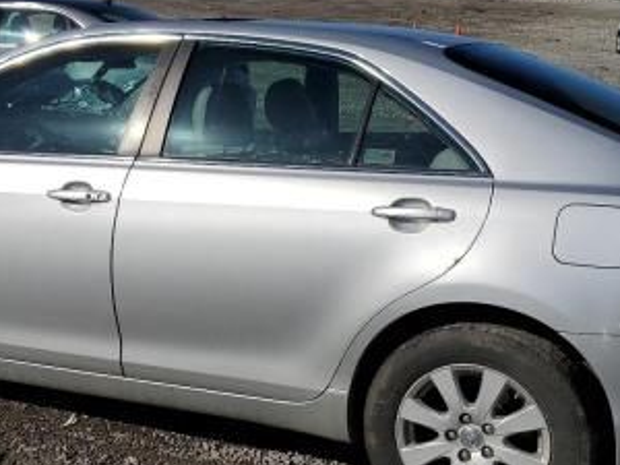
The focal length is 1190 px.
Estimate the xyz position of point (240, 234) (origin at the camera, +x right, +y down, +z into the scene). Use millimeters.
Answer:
(-235, 8, 4034)

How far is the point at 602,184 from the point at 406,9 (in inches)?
1958

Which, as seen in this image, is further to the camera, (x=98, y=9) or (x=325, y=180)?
(x=98, y=9)

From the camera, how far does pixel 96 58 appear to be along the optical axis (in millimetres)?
4598

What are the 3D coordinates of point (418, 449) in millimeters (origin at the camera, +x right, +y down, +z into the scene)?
(354, 708, 3860)

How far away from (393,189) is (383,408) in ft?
2.35

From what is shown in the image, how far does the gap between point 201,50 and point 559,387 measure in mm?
1789

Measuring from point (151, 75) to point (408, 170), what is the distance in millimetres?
1091

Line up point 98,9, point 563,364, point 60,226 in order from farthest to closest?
point 98,9 → point 60,226 → point 563,364

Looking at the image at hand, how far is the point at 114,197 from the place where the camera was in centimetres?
424

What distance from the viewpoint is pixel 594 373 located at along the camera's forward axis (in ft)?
12.0

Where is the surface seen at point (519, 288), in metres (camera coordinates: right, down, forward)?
(0.64, 0.17, 3.67)

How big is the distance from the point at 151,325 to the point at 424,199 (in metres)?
1.09

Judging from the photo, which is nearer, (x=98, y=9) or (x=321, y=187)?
(x=321, y=187)

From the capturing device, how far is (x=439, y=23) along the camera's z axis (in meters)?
45.0

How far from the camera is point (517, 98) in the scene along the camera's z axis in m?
3.98

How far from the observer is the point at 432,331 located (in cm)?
383

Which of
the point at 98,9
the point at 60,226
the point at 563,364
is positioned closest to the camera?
the point at 563,364

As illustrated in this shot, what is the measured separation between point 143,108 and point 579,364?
1.82 metres

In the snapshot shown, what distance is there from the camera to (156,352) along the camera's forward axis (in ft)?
13.9

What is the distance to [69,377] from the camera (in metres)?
4.43

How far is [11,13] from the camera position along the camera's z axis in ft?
38.4
